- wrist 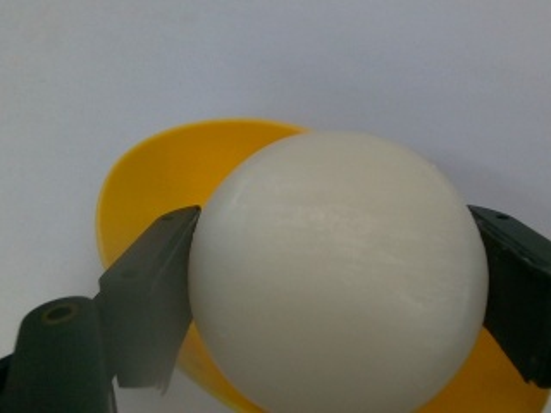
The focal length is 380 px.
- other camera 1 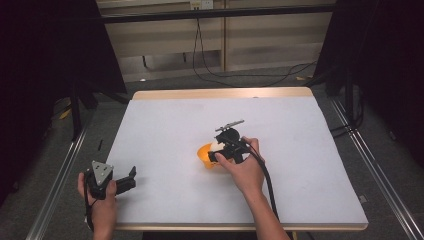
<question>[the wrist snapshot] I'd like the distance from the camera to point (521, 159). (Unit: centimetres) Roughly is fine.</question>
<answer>16</answer>
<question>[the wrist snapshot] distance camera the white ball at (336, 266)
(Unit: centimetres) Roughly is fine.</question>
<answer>7</answer>
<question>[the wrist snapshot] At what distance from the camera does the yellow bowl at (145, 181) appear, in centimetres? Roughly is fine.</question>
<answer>13</answer>
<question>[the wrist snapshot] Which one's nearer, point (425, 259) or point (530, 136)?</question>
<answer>point (425, 259)</answer>
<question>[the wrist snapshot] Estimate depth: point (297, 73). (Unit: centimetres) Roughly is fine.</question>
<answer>19</answer>
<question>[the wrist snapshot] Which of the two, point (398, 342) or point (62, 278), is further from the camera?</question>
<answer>point (62, 278)</answer>
